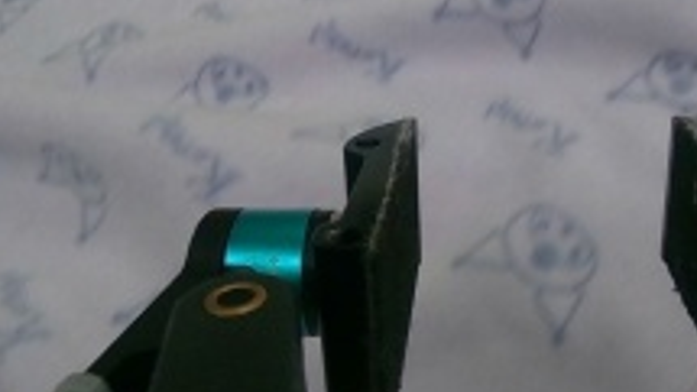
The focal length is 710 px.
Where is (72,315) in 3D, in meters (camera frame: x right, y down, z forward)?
(-0.061, 0.027, 0.174)

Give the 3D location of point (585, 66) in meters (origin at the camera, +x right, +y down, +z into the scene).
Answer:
(0.062, -0.034, 0.176)

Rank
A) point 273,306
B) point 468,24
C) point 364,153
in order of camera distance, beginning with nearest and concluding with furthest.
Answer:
1. point 273,306
2. point 364,153
3. point 468,24

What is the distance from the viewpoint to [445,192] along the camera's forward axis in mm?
166

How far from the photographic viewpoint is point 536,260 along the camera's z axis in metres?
0.15

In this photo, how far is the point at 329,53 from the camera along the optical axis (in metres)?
0.20

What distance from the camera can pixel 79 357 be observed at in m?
0.17

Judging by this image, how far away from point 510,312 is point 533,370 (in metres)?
0.01

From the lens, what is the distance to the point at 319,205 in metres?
0.17

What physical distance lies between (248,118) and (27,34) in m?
0.09

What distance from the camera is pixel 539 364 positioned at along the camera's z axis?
138 mm

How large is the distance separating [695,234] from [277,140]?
122 mm

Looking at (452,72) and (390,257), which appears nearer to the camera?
(390,257)

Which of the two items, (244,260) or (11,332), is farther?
(11,332)

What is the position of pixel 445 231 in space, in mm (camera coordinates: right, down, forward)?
(23, 8, 161)

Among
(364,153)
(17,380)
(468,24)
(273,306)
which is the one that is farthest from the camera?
(468,24)

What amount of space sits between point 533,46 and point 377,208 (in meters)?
0.12

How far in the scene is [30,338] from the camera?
0.569ft

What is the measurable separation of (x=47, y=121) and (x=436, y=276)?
127 millimetres

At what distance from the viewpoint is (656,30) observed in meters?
0.18

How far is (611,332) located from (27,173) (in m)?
0.16

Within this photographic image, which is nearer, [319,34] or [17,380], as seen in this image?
[17,380]

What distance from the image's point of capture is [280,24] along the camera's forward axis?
216mm
